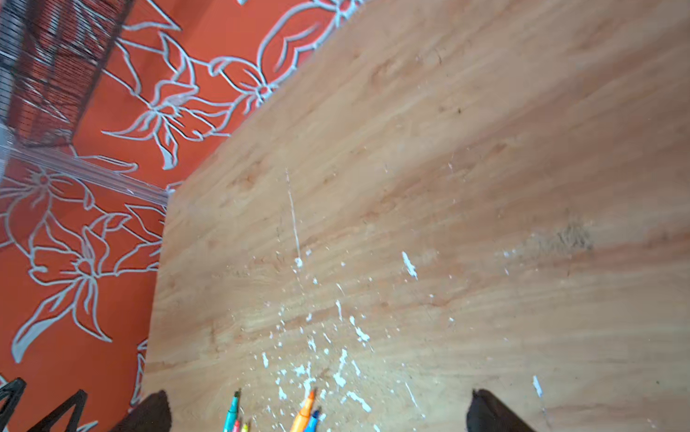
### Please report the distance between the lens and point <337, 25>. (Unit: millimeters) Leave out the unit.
576

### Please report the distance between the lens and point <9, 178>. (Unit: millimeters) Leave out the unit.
667

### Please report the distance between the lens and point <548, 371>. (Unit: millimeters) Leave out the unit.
237

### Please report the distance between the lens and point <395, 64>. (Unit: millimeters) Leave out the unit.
429

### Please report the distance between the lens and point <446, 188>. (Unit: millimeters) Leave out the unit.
331

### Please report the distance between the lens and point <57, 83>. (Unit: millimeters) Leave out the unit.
571

